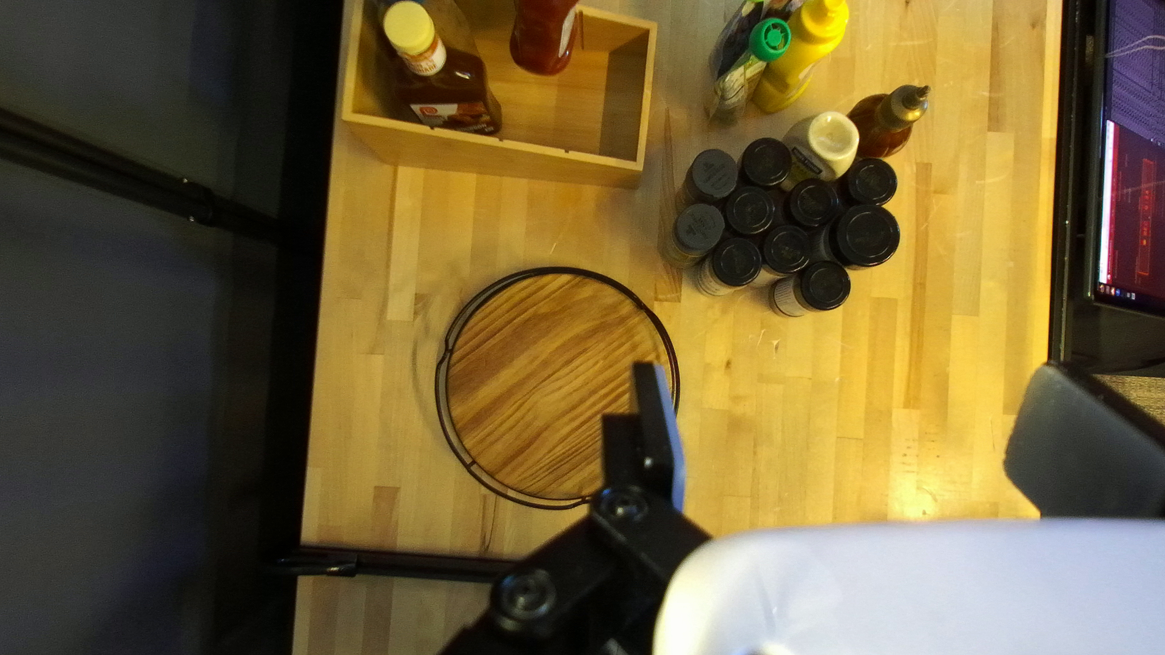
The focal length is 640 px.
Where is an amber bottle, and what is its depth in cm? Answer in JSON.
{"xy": [883, 114], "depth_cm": 53.7}
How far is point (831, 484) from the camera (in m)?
0.666
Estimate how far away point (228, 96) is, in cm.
76.0
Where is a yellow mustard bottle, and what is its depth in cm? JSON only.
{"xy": [819, 35], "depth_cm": 53.9}
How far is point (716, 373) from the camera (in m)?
0.669
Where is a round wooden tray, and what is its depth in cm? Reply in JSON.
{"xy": [548, 337], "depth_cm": 64.8}
